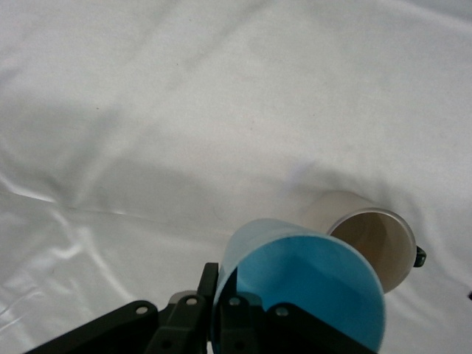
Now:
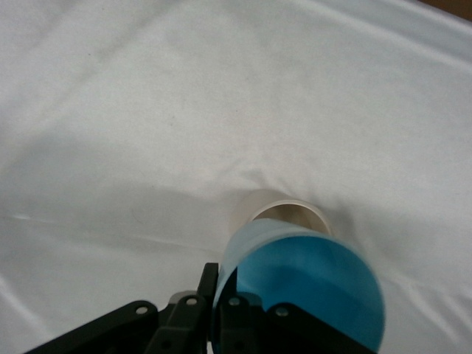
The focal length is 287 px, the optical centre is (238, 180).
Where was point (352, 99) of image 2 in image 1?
[433, 100]
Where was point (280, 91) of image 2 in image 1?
[358, 95]
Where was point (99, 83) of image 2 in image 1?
[186, 91]
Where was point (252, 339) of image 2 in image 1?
on the gripper
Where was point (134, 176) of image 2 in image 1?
[216, 177]
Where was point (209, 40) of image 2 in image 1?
[289, 46]
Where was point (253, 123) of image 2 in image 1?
[329, 127]
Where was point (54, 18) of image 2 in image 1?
[147, 32]
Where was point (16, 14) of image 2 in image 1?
[116, 31]
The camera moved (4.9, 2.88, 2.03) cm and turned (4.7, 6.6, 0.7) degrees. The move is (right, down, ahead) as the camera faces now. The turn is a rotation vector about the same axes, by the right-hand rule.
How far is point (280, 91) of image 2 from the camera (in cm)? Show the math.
In image 1: (358, 95)
Lens distortion: small
With the camera's turn undone = (358, 95) rotated by (-4.7, -6.6, -0.7) degrees = (318, 122)
Parallax in x = 318 - 280 = 38 px
Pixels from centre = 318 - 238 = 80 px
Depth = (focal length · move right - pixels from centre · move ahead) / parallax = (287 · 4.9 - 80 · 2.03) / 38 = (1406.3 - 162.4) / 38 = 1243.9 / 38 = 32.7 cm
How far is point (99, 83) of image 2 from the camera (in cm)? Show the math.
In image 1: (186, 91)
Lens distortion: small
With the camera's turn undone = (186, 91) rotated by (-4.7, -6.6, -0.7) degrees = (152, 115)
Parallax in x = 152 - 99 = 53 px
Pixels from centre = 152 - 238 = -86 px
Depth = (focal length · move right - pixels from centre · move ahead) / parallax = (287 · 4.9 - (-86) · 2.03) / 53 = (1406.3 - (-174.58)) / 53 = 1580.88 / 53 = 29.8 cm
